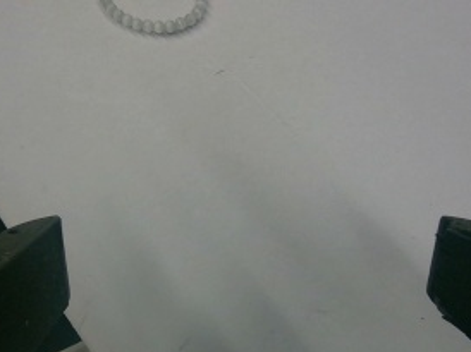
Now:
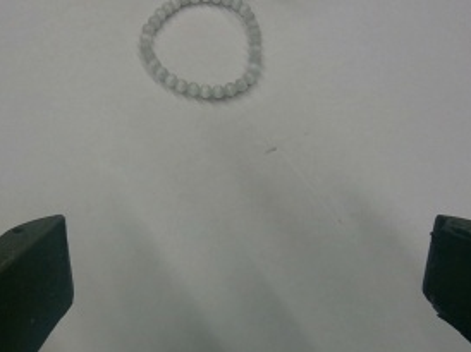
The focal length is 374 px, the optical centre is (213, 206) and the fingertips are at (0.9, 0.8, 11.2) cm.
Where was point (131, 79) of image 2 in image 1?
[91, 22]
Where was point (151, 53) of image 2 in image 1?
[108, 0]
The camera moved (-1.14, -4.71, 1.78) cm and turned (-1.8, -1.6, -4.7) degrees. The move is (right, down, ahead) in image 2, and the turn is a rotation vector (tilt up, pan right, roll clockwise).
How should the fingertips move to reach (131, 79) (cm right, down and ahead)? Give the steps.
In image 1: (91, 22)
Lens distortion: small
With the camera's turn undone = (91, 22) rotated by (1.8, 1.6, 4.7) degrees = (117, 0)
Shift in y = 0 - 79 = -79 px
Pixels from centre = 0 - 206 = -206 px
Depth = (focal length × move down - pixels from centre × move ahead) / shift = (374 × (-4.71) - (-206) × 1.78) / (-79) = (-1761.54 - (-366.68)) / (-79) = -1394.86 / (-79) = 17.7 cm
Right of the camera = (x - centre x) × depth / focal length = (131 - 213) × 17.7 / 374 = -3.9 cm
Down from the camera = (y - centre y) × depth / focal length = (79 - 206) × 17.7 / 374 = -6.0 cm
From the fingertips = (right, down, depth) - fingertips = (-3.9, -6.0, 17.7) - (0.9, 0.8, 11.2) = (-4.8, -6.8, 6.5) cm
Between the fingers? no
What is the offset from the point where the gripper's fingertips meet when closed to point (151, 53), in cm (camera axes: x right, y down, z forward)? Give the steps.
In image 1: (108, 0)
Lens distortion: small
With the camera's turn undone = (108, 0) rotated by (1.8, 1.6, 4.7) degrees = (135, -22)
Shift in y = -22 - 53 = -75 px
Pixels from centre = -22 - 206 = -228 px
Depth = (focal length × move down - pixels from centre × move ahead) / shift = (374 × (-4.71) - (-228) × 1.78) / (-75) = (-1761.54 - (-405.84)) / (-75) = -1355.7 / (-75) = 18.1 cm
Right of the camera = (x - centre x) × depth / focal length = (151 - 213) × 18.1 / 374 = -3.0 cm
Down from the camera = (y - centre y) × depth / focal length = (53 - 206) × 18.1 / 374 = -7.4 cm
From the fingertips = (right, down, depth) - fingertips = (-3.0, -7.4, 18.1) - (0.9, 0.8, 11.2) = (-3.9, -8.2, 6.9) cm
Between the fingers? no
